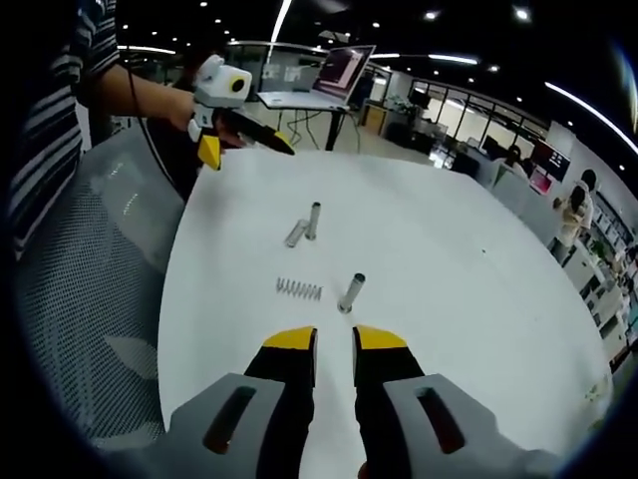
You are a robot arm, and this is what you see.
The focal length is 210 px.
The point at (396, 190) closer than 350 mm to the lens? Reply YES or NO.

NO

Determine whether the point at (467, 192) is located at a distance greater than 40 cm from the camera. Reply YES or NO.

YES

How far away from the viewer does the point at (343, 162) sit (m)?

Maybe 0.60 m.

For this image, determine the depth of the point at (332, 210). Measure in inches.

The depth is 15 in.

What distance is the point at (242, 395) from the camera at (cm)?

Estimated at 5 cm.

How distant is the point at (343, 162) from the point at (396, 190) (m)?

Straight line: 0.18 m.

